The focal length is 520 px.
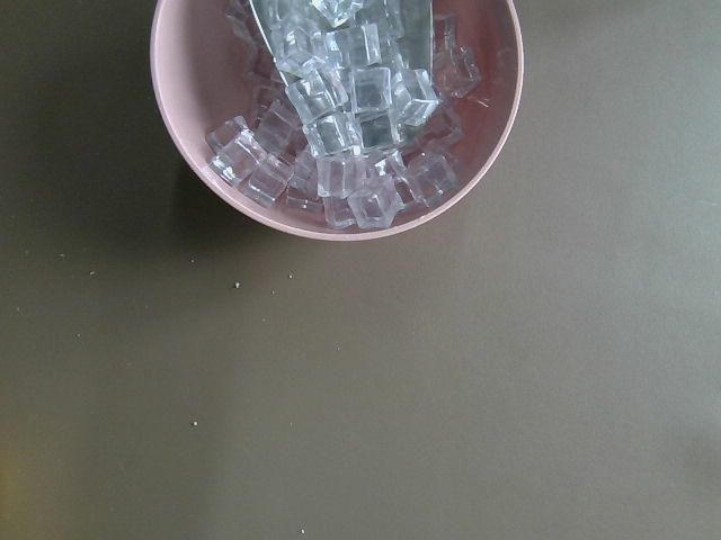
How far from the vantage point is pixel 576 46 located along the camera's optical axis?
1.278 ft

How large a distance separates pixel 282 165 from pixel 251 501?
0.231 m

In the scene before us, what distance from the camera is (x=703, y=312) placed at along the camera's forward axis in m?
0.391

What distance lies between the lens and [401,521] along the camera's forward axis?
0.370 metres

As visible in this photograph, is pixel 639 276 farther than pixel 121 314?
Yes

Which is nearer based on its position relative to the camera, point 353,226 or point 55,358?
point 353,226

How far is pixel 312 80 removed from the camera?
28.3 cm

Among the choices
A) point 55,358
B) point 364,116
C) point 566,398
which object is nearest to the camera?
point 364,116

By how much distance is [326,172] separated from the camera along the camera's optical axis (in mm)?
298

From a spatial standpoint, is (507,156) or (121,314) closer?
(121,314)

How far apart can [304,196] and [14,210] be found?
0.204 meters

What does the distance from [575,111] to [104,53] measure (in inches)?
13.45

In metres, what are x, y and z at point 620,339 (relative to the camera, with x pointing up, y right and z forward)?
(-0.053, 0.191, 0.385)

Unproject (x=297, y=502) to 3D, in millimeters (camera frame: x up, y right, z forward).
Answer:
(-164, -45, 365)

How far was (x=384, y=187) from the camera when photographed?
11.35 inches

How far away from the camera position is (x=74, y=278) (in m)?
0.357

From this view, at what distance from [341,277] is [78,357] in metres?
0.189

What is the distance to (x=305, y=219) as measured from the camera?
325 millimetres

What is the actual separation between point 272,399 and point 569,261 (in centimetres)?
23.8

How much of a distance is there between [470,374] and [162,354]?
0.217m

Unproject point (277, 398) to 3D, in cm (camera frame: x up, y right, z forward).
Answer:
(-9.2, -5.9, 36.6)

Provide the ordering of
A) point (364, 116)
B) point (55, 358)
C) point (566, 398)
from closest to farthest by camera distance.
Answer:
1. point (364, 116)
2. point (55, 358)
3. point (566, 398)

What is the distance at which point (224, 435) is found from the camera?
0.362 m
